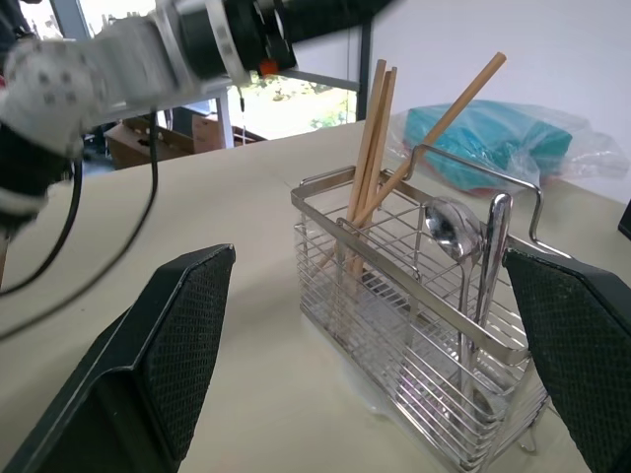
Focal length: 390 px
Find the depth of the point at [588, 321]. Close to 6.9 centimetres.
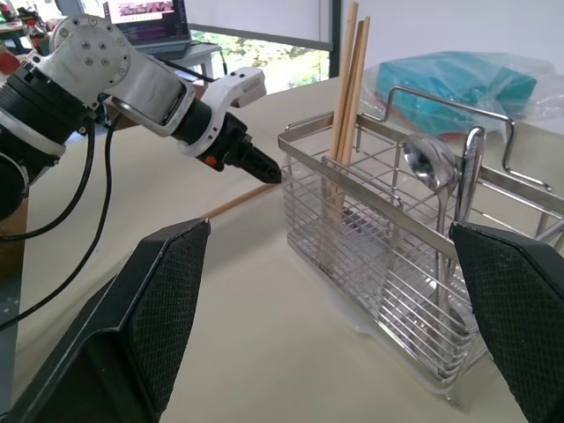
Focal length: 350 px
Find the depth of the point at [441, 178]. Close to 23.7 centimetres.
